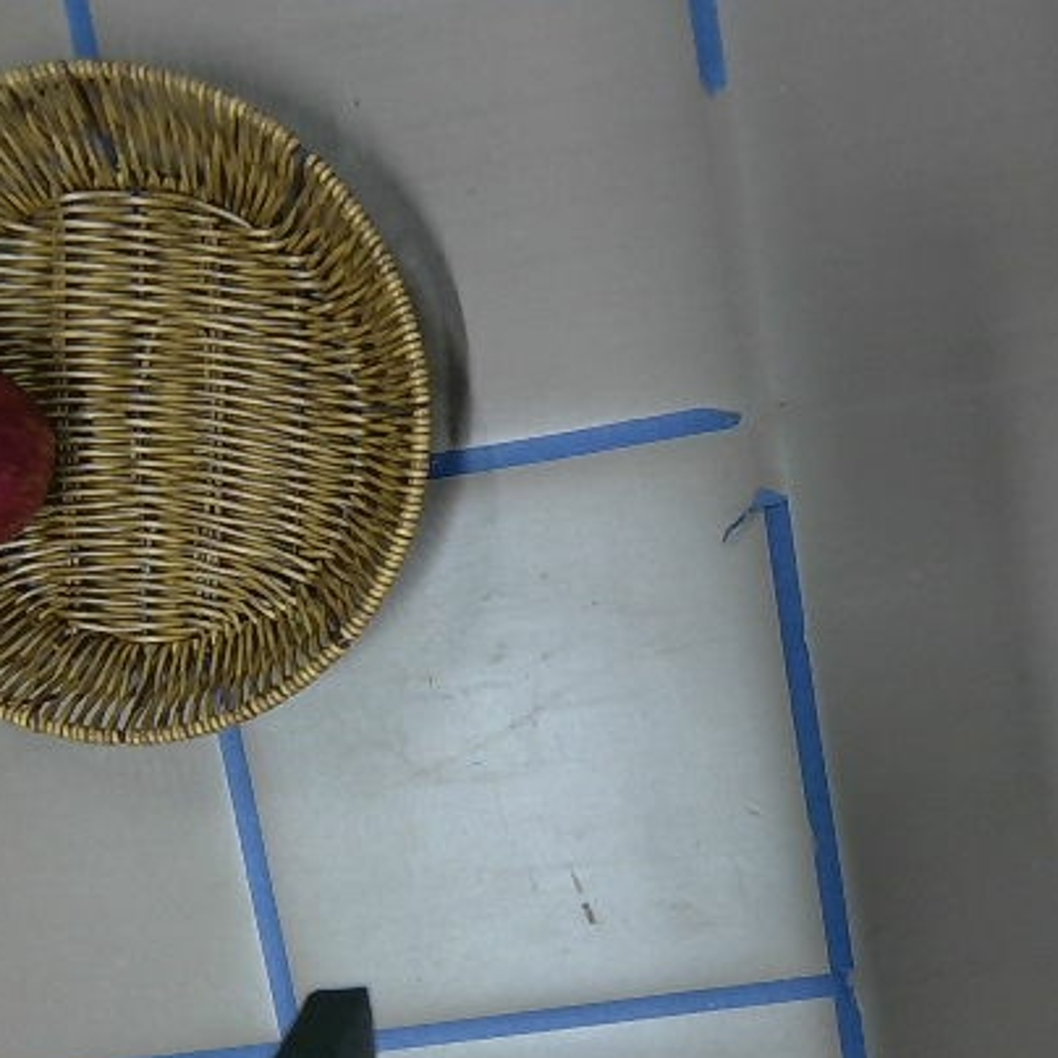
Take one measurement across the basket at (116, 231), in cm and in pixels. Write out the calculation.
Real span: about 25.0 cm
Opposite edges: (34, 65), (185, 737)
Span in the image = sqrt((185 - 34)^2 + (737 - 65)^2) = 689 px
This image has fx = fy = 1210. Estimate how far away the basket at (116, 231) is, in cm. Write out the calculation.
Distance = focal length * real span / span in the image = 1210 * 25.0 / 689 = 43.9 cm
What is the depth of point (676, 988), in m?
0.509
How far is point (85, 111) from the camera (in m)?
0.448
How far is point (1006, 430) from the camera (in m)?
0.468
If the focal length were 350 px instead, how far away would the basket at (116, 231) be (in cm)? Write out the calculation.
Distance = focal length * real span / span in the image = 350 * 25.0 / 689 = 12.7 cm
